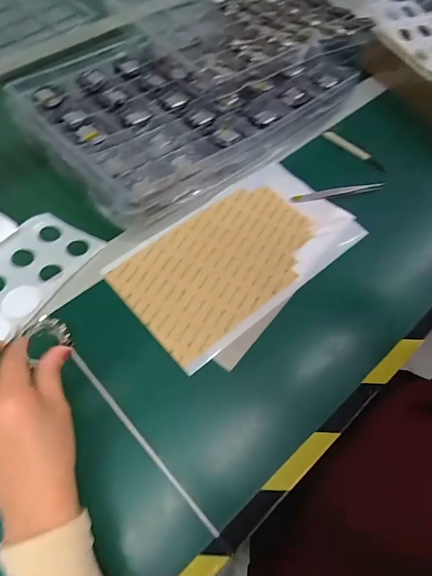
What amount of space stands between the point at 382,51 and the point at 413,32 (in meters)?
0.058

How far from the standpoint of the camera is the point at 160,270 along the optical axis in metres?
0.455

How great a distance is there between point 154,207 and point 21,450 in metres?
0.310

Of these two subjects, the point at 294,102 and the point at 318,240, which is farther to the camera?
the point at 294,102

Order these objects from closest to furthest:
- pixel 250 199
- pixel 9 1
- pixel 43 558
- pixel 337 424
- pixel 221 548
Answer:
pixel 43 558 → pixel 221 548 → pixel 337 424 → pixel 250 199 → pixel 9 1

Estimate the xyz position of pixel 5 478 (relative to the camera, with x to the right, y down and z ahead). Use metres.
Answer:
(-0.140, 0.127, 0.249)

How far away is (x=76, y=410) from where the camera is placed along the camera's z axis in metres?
0.395

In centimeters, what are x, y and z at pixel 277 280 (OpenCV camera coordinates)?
(7.3, -0.9, 46.3)

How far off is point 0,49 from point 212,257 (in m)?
0.575

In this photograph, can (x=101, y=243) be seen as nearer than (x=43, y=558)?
No

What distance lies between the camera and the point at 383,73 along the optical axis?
2.205 ft

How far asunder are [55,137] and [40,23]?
1.318ft

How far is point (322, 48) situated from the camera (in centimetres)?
66.0

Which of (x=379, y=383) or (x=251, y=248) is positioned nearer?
(x=379, y=383)

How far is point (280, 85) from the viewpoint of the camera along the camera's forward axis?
60.8 cm

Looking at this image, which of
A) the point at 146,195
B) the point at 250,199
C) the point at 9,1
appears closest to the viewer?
the point at 146,195

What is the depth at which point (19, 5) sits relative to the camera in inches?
31.91

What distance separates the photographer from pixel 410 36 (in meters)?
0.680

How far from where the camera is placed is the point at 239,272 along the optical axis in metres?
0.468

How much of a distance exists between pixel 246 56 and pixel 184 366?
1.609ft

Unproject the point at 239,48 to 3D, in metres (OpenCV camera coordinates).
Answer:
(0.037, -0.374, 0.621)

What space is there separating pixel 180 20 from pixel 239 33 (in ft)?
0.370

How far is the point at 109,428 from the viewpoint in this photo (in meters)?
0.401
